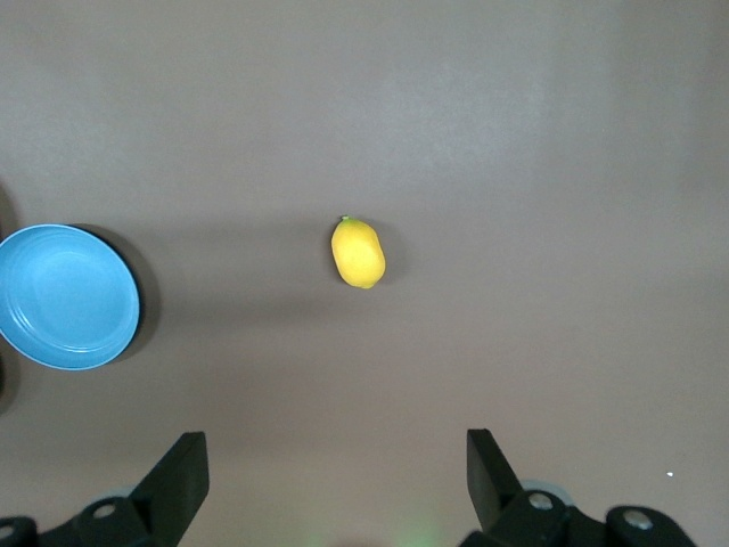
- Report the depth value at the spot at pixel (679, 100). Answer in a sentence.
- The estimated depth of the spot at pixel (679, 100) from the camera is 53 centimetres.
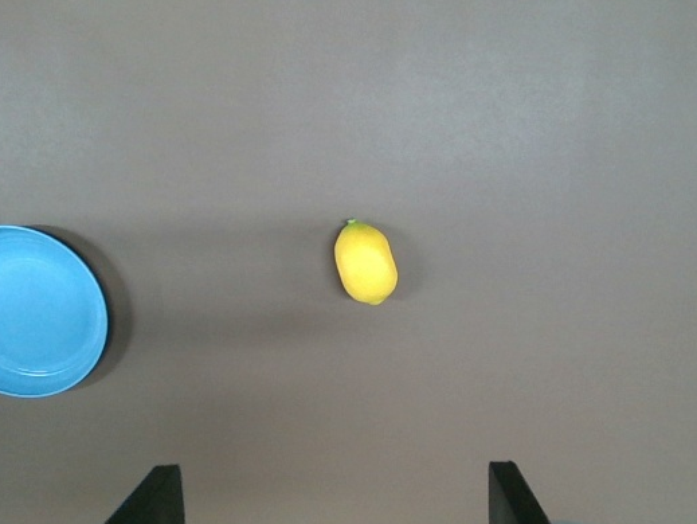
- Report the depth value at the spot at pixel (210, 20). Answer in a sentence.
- The estimated depth of the spot at pixel (210, 20) from the camera is 54 centimetres.
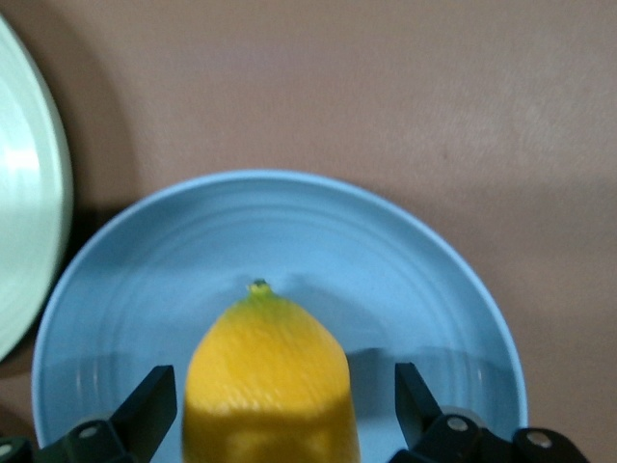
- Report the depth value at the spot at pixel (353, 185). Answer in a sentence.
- The estimated depth of the spot at pixel (353, 185) from the camera is 16 centimetres.
